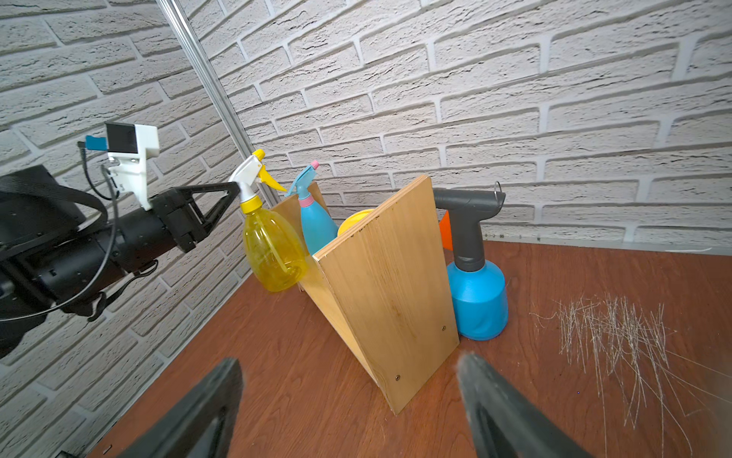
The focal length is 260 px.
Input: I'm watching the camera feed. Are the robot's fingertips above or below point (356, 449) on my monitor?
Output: above
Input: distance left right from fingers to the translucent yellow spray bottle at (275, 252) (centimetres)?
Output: left by 12 cm
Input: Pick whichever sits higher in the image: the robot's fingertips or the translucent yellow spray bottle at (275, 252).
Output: the translucent yellow spray bottle at (275, 252)
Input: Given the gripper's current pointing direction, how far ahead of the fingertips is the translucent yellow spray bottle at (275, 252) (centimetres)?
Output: approximately 26 cm
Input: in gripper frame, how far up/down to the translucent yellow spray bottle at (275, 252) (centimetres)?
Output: down by 12 cm
